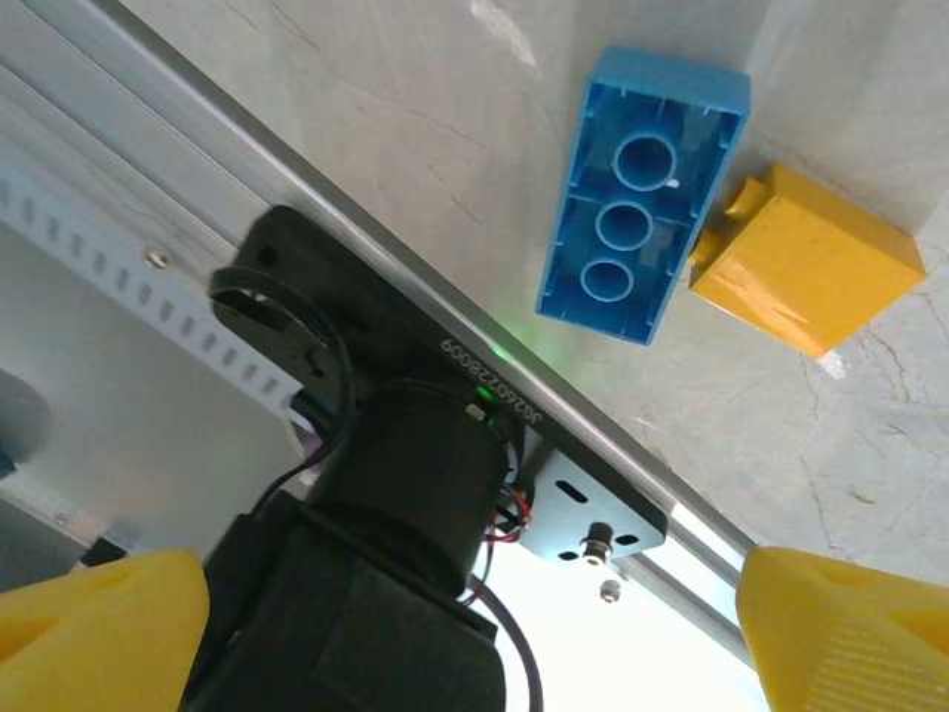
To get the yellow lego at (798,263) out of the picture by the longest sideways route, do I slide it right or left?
Left
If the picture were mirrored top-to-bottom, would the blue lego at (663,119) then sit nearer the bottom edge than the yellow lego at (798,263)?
Yes
